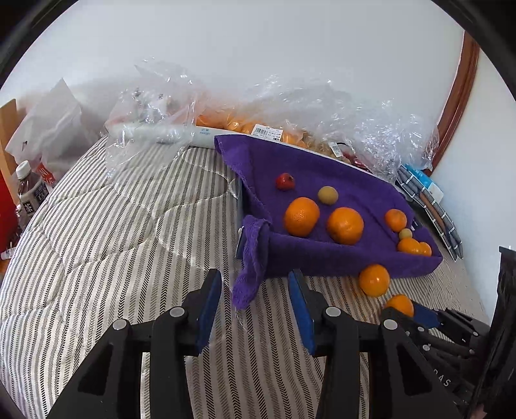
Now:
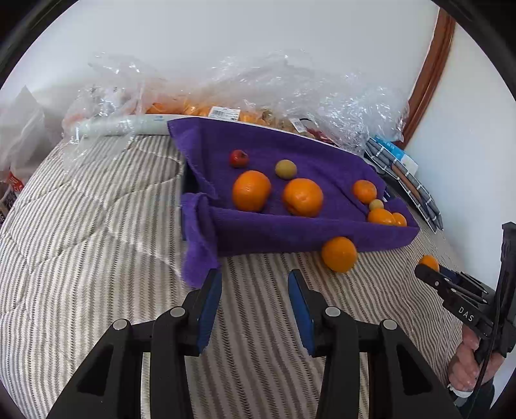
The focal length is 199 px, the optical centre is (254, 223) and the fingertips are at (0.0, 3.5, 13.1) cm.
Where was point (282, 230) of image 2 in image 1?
[328, 256]
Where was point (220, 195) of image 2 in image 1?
[273, 219]
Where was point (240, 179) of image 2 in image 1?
[293, 205]
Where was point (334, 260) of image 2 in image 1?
[369, 285]
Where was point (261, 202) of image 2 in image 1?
[310, 228]
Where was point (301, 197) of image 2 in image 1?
[345, 226]
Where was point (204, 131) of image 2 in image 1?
[251, 149]
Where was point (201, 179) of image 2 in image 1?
[256, 201]
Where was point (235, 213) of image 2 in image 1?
[289, 239]
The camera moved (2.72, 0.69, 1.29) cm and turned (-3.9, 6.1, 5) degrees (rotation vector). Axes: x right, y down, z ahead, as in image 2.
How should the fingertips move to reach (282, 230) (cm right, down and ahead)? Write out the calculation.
Match in image 1: (328, 256)
Lens distortion: too large to triangulate
Estimated depth ~ 15.4 cm
Right of the camera = (x - centre x) * depth / focal length = (282 - 254) * 15.4 / 199 = 2.2 cm
Down from the camera = (y - centre y) * depth / focal length = (230 - 223) * 15.4 / 199 = 0.5 cm
From the fingertips = (right, down, depth) - fingertips = (2.2, 0.5, 15.4) - (0.0, 3.5, 13.1) = (2.2, -3.0, 2.3) cm
Between the fingers? no
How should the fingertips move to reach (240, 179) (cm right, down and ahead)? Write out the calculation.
Match in image 1: (293, 205)
Lens distortion: small
Without the rotation = (293, 205) rotated by (3.9, -6.1, -5) degrees = (269, 189)
Parallax in x = 269 - 240 = 29 px
Pixels from centre = 269 - 254 = 15 px
Depth = (focal length * move right - pixels from centre * move ahead) / parallax = (199 * 2.72 - 15 * 1.29) / 29 = (541.28 - 19.35) / 29 = 521.93 / 29 = 18.0 cm
Right of the camera = (x - centre x) * depth / focal length = (240 - 254) * 18.0 / 199 = -1.3 cm
Down from the camera = (y - centre y) * depth / focal length = (179 - 223) * 18.0 / 199 = -4.0 cm
From the fingertips = (right, down, depth) - fingertips = (-1.3, -4.0, 18.0) - (0.0, 3.5, 13.1) = (-1.3, -7.5, 4.9) cm
Between the fingers? no
